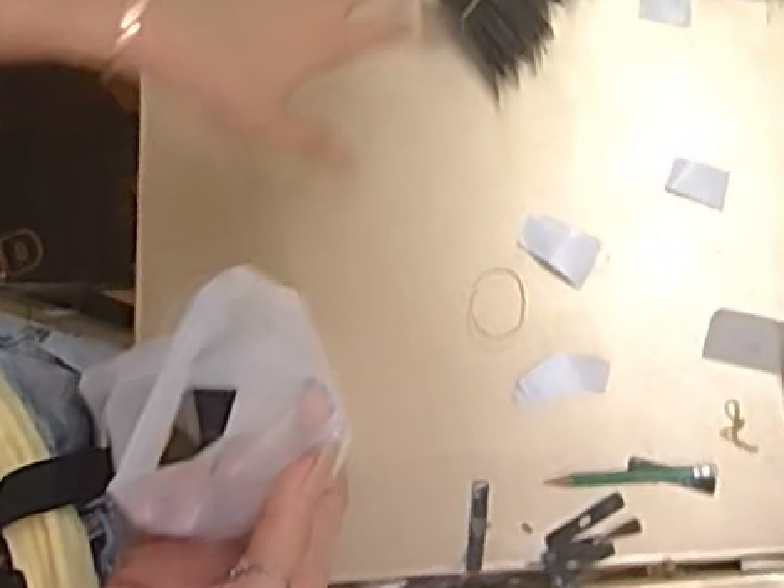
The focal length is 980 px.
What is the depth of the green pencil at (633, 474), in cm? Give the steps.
Edges: (549, 479), (716, 487)
Actual size across the line of sight ~ 10.3 cm
Apparent size = sqrt((716 - 549)**2 + (487 - 479)**2) = 167 px
Depth = focal length * actual size / apparent size = 980 * 10.3 / 167 = 60.4 cm
